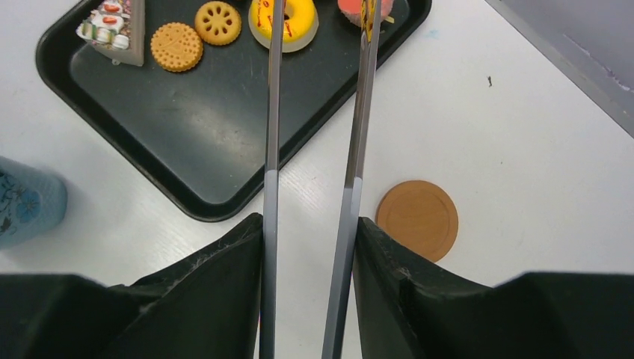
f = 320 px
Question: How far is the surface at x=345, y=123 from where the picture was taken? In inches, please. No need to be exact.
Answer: 13 inches

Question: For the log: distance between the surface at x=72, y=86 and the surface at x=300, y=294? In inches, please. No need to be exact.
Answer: 12 inches

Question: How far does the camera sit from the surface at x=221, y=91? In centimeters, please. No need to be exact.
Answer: 33 centimeters

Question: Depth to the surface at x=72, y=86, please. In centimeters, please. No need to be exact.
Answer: 31 centimeters

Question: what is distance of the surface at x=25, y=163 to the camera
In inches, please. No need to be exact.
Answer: 12 inches

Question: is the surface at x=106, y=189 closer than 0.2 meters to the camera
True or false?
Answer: False

